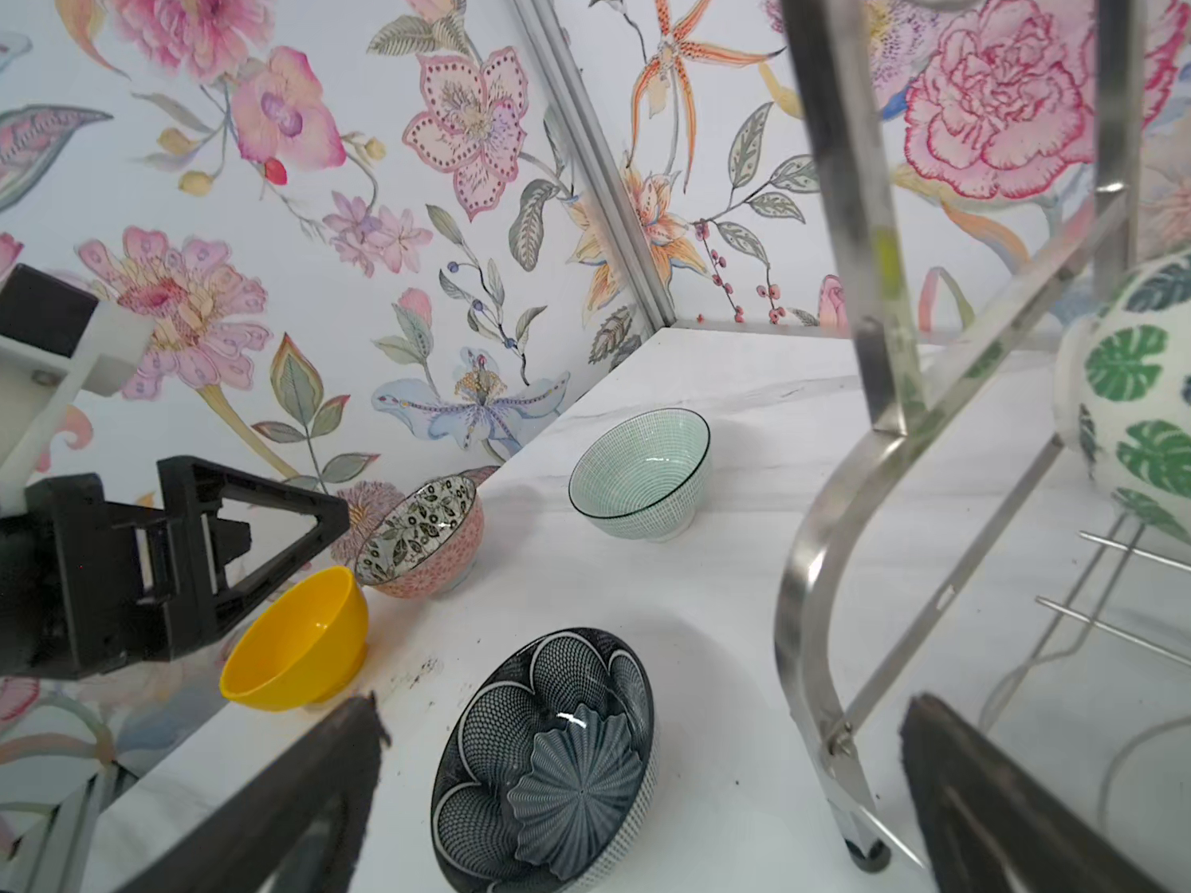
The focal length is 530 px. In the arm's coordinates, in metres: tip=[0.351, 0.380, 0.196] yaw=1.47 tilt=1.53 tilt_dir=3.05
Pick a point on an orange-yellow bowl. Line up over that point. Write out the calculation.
Orange-yellow bowl: pixel (295, 668)
Going straight down, the gripper lands: below the picture
Error right in the picture ≈ -0.311 m
Error up in the picture ≈ 0.198 m
Picture right, in the arm's axes = (cos(yaw), sin(yaw)) = (cos(1.47), sin(1.47)) = (0.101, 0.995)
Picture up, in the arm's axes = (-sin(yaw), cos(yaw)) = (-0.995, 0.101)
Move = error right · picture right + error up · picture up = -0.311 · (0.101, 0.995) + 0.198 · (-0.995, 0.101) = (-0.228, -0.289) m
Target = tip + move = (0.351, 0.380) + (-0.228, -0.289) = (0.123, 0.091) m
Distance to move = √((-0.228)² + (-0.289)²) = 0.368 m
Lined up to begin with (within 0.02 m)? 0.368 ≥ 0.02, so no
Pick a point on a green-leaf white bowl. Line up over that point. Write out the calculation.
Green-leaf white bowl: pixel (640, 475)
Going straight down, the gripper lands: below the picture
Error right in the picture ≈ -0.052 m
Error up in the picture ≈ 0.307 m
Picture right, in the arm's axes = (cos(yaw), sin(yaw)) = (cos(1.47), sin(1.47)) = (0.101, 0.995)
Picture up, in the arm's axes = (-sin(yaw), cos(yaw)) = (-0.995, 0.101)
Move = error right · picture right + error up · picture up = -0.052 · (0.101, 0.995) + 0.307 · (-0.995, 0.101) = (-0.311, -0.021) m
Target = tip + move = (0.351, 0.380) + (-0.311, -0.021) = (0.040, 0.359) m
Distance to move = √((-0.311)² + (-0.021)²) = 0.312 m
Lined up to begin with (within 0.02 m)? 0.312 ≥ 0.02, so no
